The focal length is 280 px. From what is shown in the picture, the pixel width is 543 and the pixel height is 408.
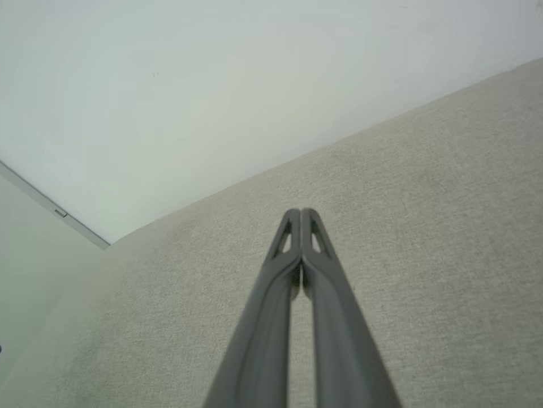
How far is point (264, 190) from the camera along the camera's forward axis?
1.547 feet

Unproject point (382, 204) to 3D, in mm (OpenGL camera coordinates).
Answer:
(119, 0, -288)

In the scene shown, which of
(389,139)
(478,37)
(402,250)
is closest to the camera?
(402,250)

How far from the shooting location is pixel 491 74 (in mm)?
507

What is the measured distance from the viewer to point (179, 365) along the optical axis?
28.8cm

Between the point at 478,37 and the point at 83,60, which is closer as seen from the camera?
the point at 478,37

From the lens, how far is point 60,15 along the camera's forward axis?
0.61m

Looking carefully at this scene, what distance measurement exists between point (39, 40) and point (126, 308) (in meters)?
0.66

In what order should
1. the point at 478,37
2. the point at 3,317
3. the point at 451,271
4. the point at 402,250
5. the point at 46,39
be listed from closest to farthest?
the point at 451,271, the point at 402,250, the point at 478,37, the point at 46,39, the point at 3,317

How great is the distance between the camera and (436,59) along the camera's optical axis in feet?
1.69

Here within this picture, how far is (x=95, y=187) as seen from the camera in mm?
934

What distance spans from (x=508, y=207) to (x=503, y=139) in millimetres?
102

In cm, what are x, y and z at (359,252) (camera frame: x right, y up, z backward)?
(8.4, -4.6, -25.8)

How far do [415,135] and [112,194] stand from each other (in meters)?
0.92

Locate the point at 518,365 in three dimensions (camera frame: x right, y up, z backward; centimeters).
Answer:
(14.5, -9.6, -14.4)

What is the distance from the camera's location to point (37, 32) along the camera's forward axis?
2.109 feet

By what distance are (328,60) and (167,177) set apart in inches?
21.94

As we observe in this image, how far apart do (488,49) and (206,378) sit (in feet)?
2.31

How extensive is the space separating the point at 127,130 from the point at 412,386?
81.9 centimetres

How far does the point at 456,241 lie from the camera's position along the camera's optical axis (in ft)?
0.70

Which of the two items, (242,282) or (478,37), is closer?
(242,282)

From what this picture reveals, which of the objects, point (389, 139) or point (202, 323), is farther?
point (389, 139)

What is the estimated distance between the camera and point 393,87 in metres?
0.56
